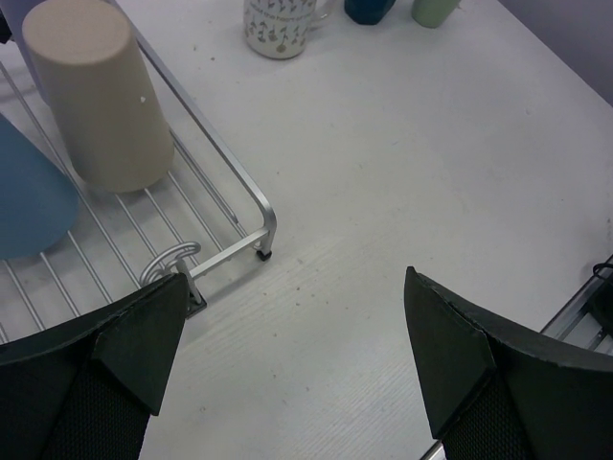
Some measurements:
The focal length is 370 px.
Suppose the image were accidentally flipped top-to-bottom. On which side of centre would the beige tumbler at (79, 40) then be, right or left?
Left.

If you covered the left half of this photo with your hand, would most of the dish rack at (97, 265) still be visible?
No.

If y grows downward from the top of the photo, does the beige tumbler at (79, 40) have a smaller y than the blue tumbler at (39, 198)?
Yes.

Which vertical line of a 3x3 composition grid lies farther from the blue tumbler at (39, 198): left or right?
Right.

